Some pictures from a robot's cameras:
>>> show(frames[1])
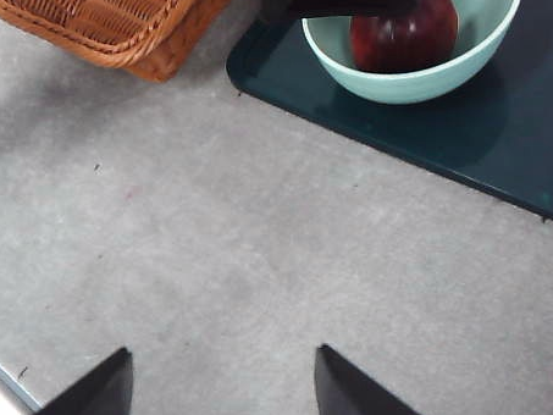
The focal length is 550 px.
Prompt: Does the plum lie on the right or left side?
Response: right

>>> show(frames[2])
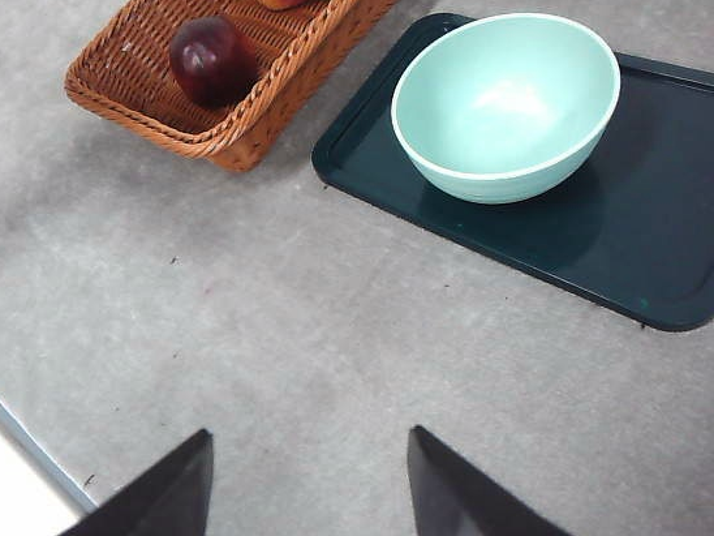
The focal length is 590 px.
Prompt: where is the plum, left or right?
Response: left

